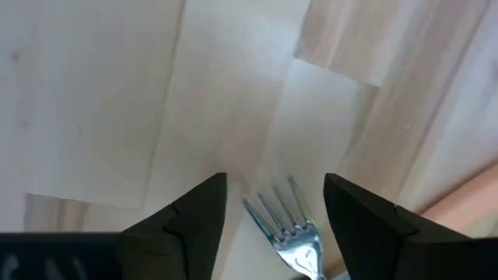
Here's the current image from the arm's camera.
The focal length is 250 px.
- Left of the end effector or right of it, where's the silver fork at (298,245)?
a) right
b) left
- a) right
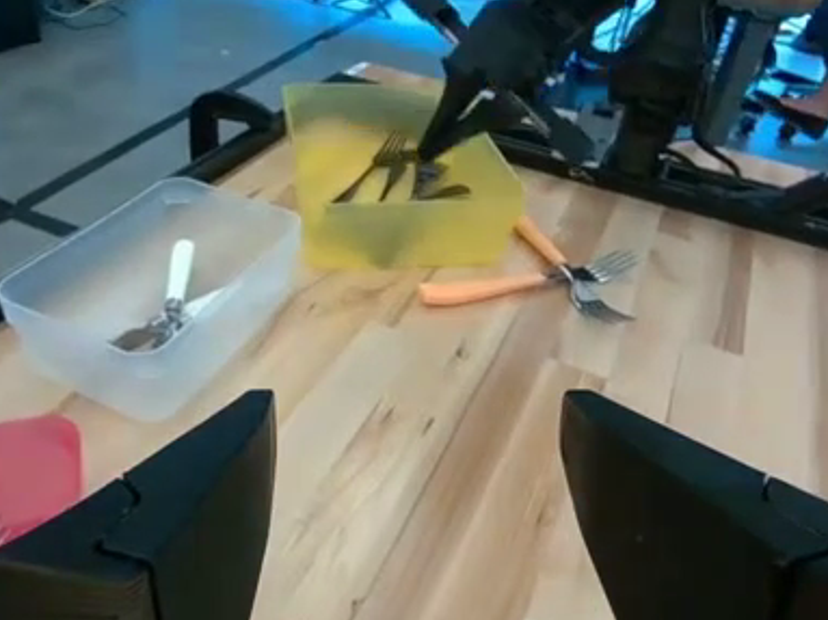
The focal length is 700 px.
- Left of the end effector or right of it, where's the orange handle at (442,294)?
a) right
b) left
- a) right
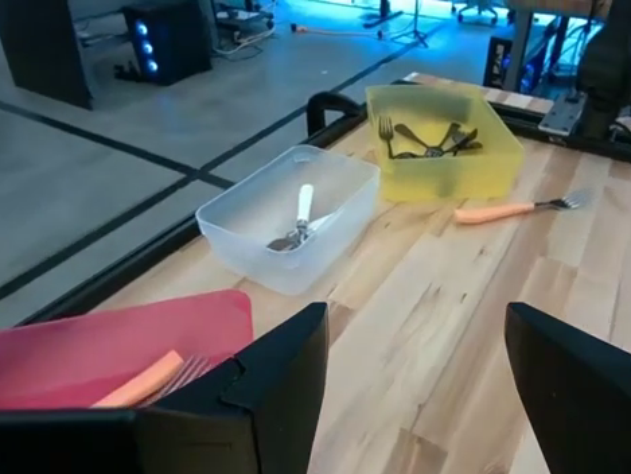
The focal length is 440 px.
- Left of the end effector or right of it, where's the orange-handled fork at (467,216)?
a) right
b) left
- a) right
